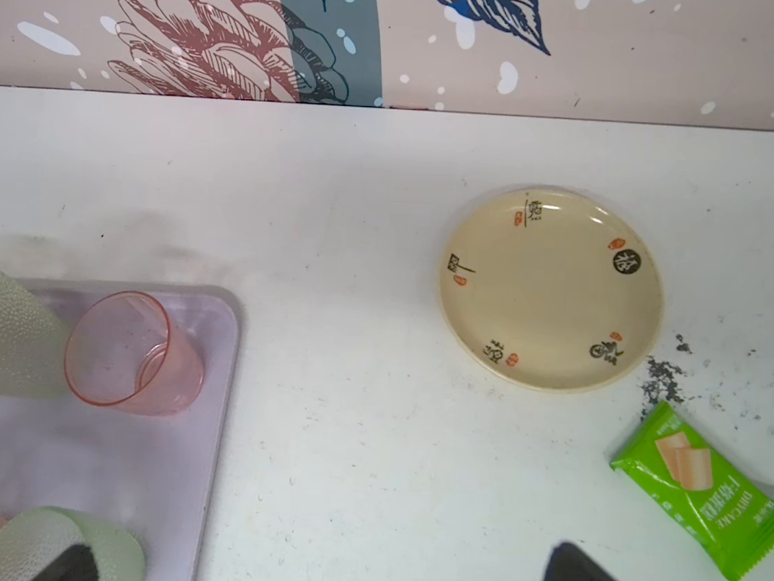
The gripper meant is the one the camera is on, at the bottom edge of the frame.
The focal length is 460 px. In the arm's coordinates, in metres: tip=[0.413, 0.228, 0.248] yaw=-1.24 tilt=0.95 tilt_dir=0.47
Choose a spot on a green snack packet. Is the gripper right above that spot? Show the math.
Green snack packet: pixel (706, 496)
Where the gripper would land: (386, 555)
Gap right in the image ≈ 0.187 m
Gap up in the image ≈ 0.027 m
Image right, in the arm's axes = (cos(yaw), sin(yaw)) = (cos(-1.24), sin(-1.24)) = (0.325, -0.946)
Image up, in the arm's axes = (-sin(yaw), cos(yaw)) = (0.946, 0.325)
Move = gap right * image right + gap up * image up = 0.187 * (0.325, -0.946) + 0.027 * (0.946, 0.325) = (0.086, -0.168) m
Goal = tip + move = (0.413, 0.228) + (0.086, -0.168) = (0.499, 0.060) m
Length of the move = sqrt(0.086^2 + (-0.168)^2) = 0.189 m
Lined up (within 0.02 m)? 0.189 >= 0.02, so no
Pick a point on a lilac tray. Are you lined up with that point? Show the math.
Lilac tray: pixel (5, 453)
Where the gripper would land: (386, 555)
Gap right in the image ≈ -0.296 m
Gap up in the image ≈ 0.069 m
Image right, in the arm's axes = (cos(yaw), sin(yaw)) = (cos(-1.24), sin(-1.24)) = (0.325, -0.946)
Image up, in the arm's axes = (-sin(yaw), cos(yaw)) = (0.946, 0.325)
Move = gap right * image right + gap up * image up = -0.296 * (0.325, -0.946) + 0.069 * (0.946, 0.325) = (-0.031, 0.302) m
Goal = tip + move = (0.413, 0.228) + (-0.031, 0.302) = (0.382, 0.530) m
Length of the move = sqrt((-0.031)^2 + 0.302^2) = 0.304 m
Lined up (within 0.02 m)? 0.304 >= 0.02, so no
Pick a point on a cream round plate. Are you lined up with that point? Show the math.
Cream round plate: pixel (551, 293)
Where the gripper would land: (386, 555)
Gap right in the image ≈ 0.134 m
Gap up in the image ≈ 0.161 m
Image right, in the arm's axes = (cos(yaw), sin(yaw)) = (cos(-1.24), sin(-1.24)) = (0.325, -0.946)
Image up, in the arm's axes = (-sin(yaw), cos(yaw)) = (0.946, 0.325)
Move = gap right * image right + gap up * image up = 0.134 * (0.325, -0.946) + 0.161 * (0.946, 0.325) = (0.196, -0.074) m
Goal = tip + move = (0.413, 0.228) + (0.196, -0.074) = (0.609, 0.154) m
Length of the move = sqrt(0.196^2 + (-0.074)^2) = 0.210 m
Lined up (within 0.02 m)? 0.210 >= 0.02, so no
